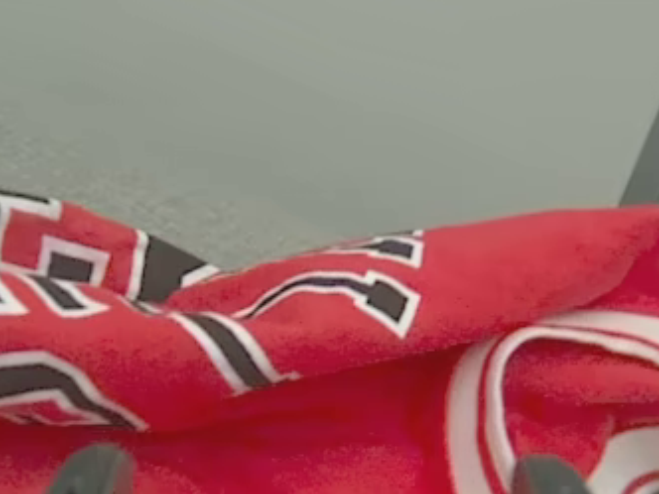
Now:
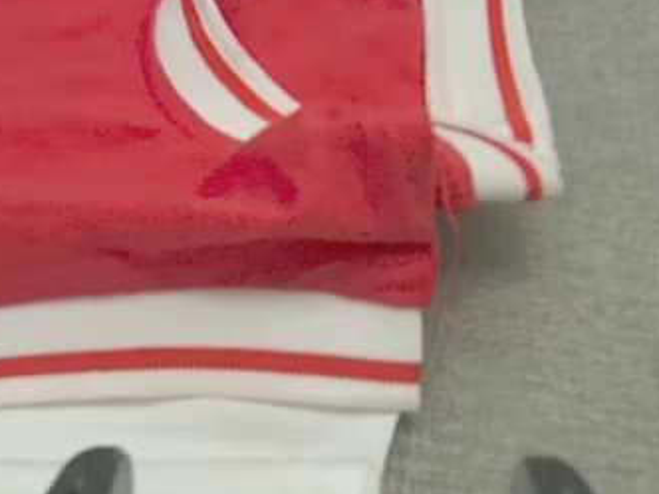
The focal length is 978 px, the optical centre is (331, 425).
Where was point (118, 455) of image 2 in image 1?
moved
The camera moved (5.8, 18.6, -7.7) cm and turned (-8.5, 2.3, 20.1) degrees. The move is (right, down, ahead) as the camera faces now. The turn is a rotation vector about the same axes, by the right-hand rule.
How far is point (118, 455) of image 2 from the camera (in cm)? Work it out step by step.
In image 1: it moved, so can't triangulate
Depth by eye ≈ 10.2 cm
